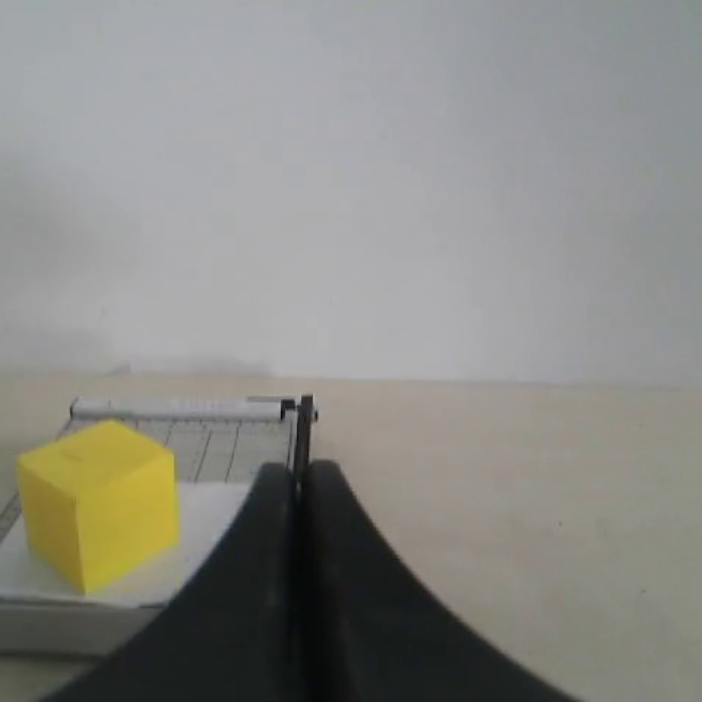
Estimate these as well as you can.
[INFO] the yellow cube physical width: 8.9 centimeters
